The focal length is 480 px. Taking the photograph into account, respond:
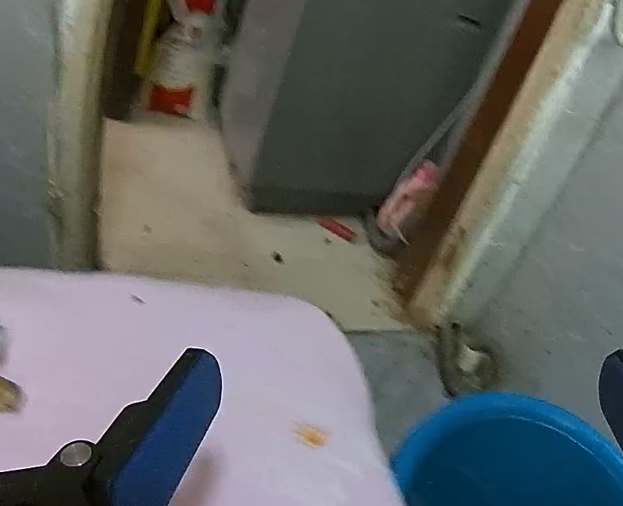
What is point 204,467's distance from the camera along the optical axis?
17.2 cm

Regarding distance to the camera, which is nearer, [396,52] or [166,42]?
[396,52]

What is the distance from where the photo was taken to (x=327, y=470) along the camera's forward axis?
0.605 feet

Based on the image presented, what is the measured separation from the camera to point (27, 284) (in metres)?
0.22

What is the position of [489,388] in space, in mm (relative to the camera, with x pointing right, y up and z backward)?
(361, -289, -912)

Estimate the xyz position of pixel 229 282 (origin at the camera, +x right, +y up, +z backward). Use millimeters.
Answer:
(-173, -62, -982)

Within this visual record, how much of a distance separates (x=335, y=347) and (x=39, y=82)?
512mm

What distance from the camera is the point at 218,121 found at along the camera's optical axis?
149.4 cm

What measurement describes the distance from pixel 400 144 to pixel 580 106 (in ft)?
1.66

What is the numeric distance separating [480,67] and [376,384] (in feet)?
2.56

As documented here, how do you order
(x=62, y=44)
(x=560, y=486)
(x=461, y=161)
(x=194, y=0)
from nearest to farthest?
(x=560, y=486)
(x=62, y=44)
(x=461, y=161)
(x=194, y=0)

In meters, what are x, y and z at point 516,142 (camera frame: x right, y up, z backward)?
(0.350, 0.191, -0.746)

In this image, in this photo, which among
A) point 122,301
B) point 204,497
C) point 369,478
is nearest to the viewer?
point 204,497

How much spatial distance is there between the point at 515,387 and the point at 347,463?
82.3 centimetres

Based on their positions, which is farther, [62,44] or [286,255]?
[286,255]

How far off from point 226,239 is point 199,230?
0.07 m

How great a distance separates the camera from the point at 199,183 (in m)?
1.22

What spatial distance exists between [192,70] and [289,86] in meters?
0.58

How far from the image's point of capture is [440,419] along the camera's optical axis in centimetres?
32.1

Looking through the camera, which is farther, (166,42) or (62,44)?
(166,42)

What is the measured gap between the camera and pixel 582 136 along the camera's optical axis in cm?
73.5

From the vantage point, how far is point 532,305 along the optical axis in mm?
860

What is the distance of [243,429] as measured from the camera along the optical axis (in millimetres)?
191
